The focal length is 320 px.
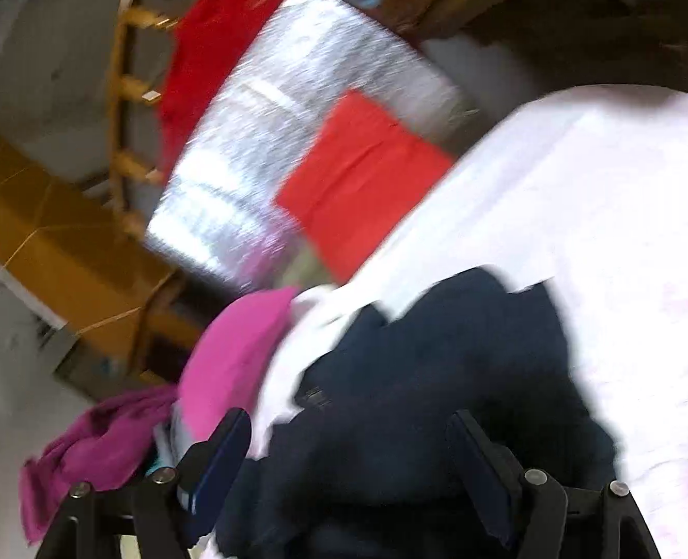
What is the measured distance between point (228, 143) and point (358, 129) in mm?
376

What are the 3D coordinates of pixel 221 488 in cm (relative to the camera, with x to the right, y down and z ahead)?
(-3.7, 6.1, 7.5)

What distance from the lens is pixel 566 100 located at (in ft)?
1.109

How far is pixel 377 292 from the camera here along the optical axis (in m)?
0.537

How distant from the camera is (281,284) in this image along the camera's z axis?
1.058 m

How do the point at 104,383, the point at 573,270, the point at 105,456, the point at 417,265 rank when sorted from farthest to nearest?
the point at 104,383
the point at 105,456
the point at 417,265
the point at 573,270

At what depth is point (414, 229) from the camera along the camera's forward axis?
554mm

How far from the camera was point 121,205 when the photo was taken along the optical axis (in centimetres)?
95.4

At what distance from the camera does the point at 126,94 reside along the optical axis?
76.7cm

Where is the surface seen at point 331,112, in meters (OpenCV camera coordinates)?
(-0.032, -0.451, 0.773)

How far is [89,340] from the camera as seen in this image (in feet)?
3.106

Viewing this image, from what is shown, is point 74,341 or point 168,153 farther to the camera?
point 74,341

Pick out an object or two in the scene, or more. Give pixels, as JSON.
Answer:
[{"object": "jacket", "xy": [417, 374]}]

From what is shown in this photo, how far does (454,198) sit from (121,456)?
1006 mm

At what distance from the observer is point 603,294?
177mm

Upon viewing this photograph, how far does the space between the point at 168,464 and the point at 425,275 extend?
2.663 feet

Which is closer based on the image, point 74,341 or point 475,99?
point 475,99

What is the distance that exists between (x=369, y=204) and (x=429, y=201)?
6.70 inches
